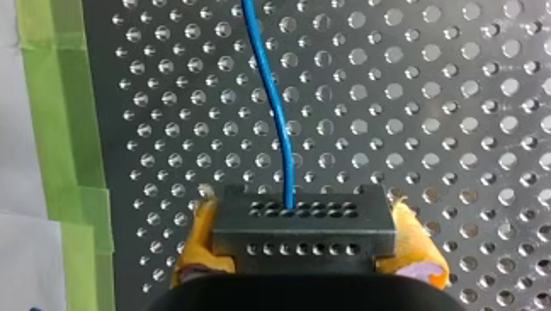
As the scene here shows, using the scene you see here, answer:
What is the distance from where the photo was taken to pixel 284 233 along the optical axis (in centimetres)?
11.3

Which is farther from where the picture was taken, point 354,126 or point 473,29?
point 354,126

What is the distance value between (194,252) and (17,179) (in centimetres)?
30.6

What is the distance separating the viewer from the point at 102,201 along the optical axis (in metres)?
0.357

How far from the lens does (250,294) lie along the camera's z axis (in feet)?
0.273

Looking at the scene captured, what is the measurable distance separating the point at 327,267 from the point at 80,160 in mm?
280

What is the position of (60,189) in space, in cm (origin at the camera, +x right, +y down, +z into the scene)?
(-15.0, 2.4, 36.5)

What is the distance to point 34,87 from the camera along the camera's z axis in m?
0.354

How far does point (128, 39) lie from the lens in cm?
32.6

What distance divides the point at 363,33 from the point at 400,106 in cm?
4.6

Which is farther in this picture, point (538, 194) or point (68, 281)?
point (68, 281)

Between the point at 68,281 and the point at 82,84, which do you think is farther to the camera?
the point at 68,281

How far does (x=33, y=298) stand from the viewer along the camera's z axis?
0.397 meters

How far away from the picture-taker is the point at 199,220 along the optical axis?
128 millimetres

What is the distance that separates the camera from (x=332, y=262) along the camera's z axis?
0.378ft

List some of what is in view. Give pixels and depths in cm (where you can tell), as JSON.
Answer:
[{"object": "blue cable", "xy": [266, 70]}, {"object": "dark grey connector", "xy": [303, 221], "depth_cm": 11.5}]

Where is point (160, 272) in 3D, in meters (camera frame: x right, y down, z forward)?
(-0.079, 0.081, 0.358)

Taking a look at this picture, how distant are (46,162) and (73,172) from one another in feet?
0.072
